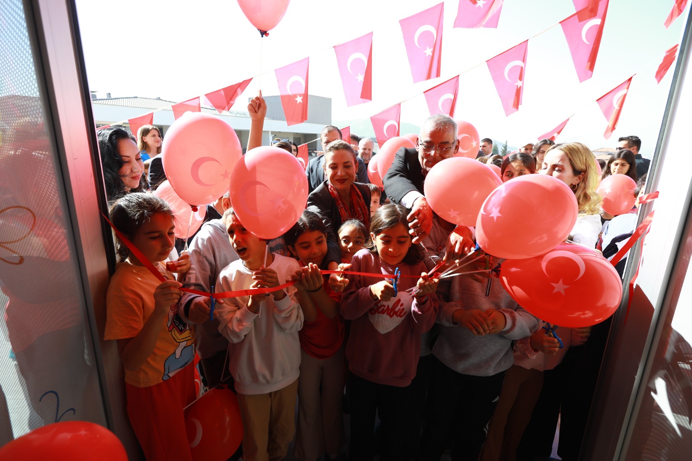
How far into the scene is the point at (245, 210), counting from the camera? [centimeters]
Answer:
132.0 cm.
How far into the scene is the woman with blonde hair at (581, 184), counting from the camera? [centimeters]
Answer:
186.6 cm.
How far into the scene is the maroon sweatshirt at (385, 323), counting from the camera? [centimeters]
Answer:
157.8 cm.
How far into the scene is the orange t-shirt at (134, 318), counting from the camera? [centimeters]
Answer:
133.1 cm.
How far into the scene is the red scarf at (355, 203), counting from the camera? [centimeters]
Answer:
214.2 cm.
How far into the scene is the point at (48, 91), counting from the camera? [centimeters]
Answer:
115.2 cm.
